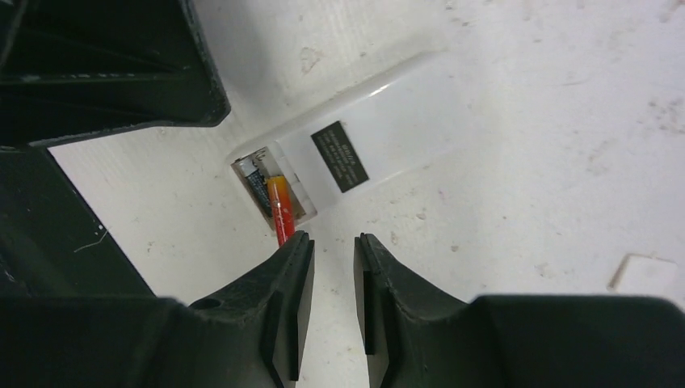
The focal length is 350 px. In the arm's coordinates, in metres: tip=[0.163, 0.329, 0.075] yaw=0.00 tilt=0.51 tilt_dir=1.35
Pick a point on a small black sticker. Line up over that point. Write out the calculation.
Small black sticker: at (334, 145)
Where the gripper would land: (323, 195)
Offset right in the image ≈ 0.006 m
Offset up in the image ≈ 0.027 m
Image right, in the arm's axes = (cos(yaw), sin(yaw)) = (cos(0.00), sin(0.00)) = (1.000, 0.000)
Image up, in the arm's axes = (-sin(yaw), cos(yaw)) = (0.000, 1.000)
Move = offset right * image right + offset up * image up = 0.006 * (1.000, 0.000) + 0.027 * (0.000, 1.000) = (0.006, 0.027) m
Target = tip + move = (0.163, 0.329) + (0.006, 0.027) = (0.169, 0.356) m
Length of the move = sqrt(0.006^2 + 0.027^2) = 0.028 m
Already lined up (within 0.02 m)? 0.028 >= 0.02, so no
